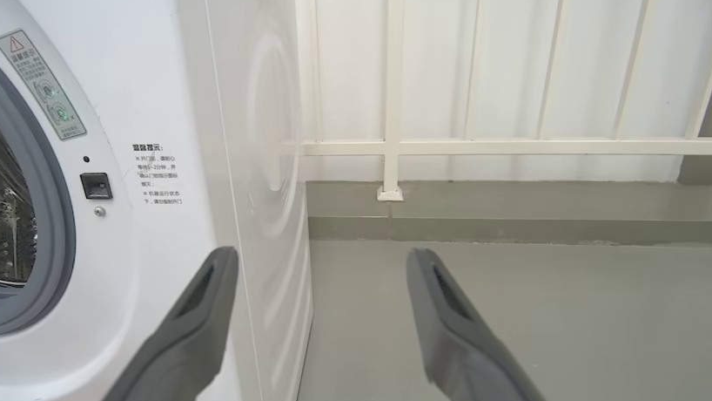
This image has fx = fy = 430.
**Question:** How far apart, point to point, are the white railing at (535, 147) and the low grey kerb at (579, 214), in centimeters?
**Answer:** 21.3cm

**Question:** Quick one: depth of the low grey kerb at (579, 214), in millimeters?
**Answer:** 1199mm

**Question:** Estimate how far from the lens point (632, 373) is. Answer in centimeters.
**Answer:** 76.2cm

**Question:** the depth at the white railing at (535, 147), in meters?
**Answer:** 1.254m

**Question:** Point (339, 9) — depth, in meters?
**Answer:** 1.235m

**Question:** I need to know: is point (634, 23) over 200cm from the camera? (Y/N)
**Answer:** N

